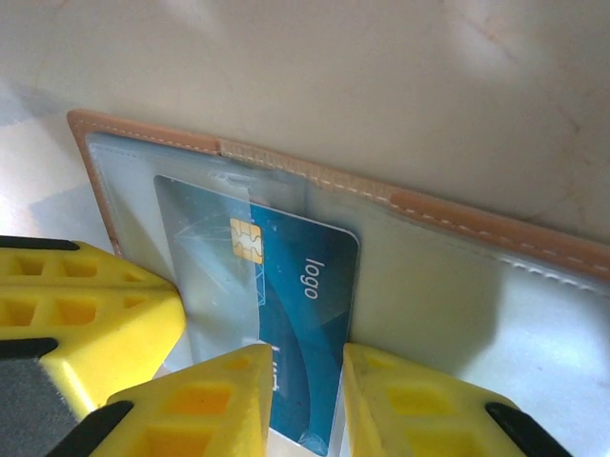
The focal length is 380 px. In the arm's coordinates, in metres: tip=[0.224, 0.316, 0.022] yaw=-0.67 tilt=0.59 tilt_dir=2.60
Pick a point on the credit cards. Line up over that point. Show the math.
Credit cards: at (303, 287)
Where the gripper would land: (314, 355)
Gap right in the image ≈ -0.003 m
Gap up in the image ≈ 0.020 m
Image right, in the arm's axes = (cos(yaw), sin(yaw)) = (cos(-0.67), sin(-0.67)) = (0.784, -0.621)
Image up, in the arm's axes = (-sin(yaw), cos(yaw)) = (0.621, 0.784)
Move = gap right × image right + gap up × image up = -0.003 × (0.784, -0.621) + 0.020 × (0.621, 0.784) = (0.010, 0.018) m
New position = tip + move = (0.224, 0.316) + (0.010, 0.018) = (0.234, 0.334) m
Distance to move = √(0.010² + 0.018²) = 0.021 m
Lined up before the move (within 0.02 m)? 0.021 ≥ 0.02, so no
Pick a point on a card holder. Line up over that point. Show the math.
Card holder: at (315, 173)
Where the gripper would land: (314, 355)
Gap right in the image ≈ -0.002 m
Gap up in the image ≈ 0.048 m
Image right, in the arm's axes = (cos(yaw), sin(yaw)) = (cos(-0.67), sin(-0.67)) = (0.784, -0.621)
Image up, in the arm's axes = (-sin(yaw), cos(yaw)) = (0.621, 0.784)
Move = gap right × image right + gap up × image up = -0.002 × (0.784, -0.621) + 0.048 × (0.621, 0.784) = (0.028, 0.039) m
New position = tip + move = (0.224, 0.316) + (0.028, 0.039) = (0.252, 0.355) m
Distance to move = √(0.028² + 0.039²) = 0.048 m
Lined up before the move (within 0.02 m)? 0.048 ≥ 0.02, so no
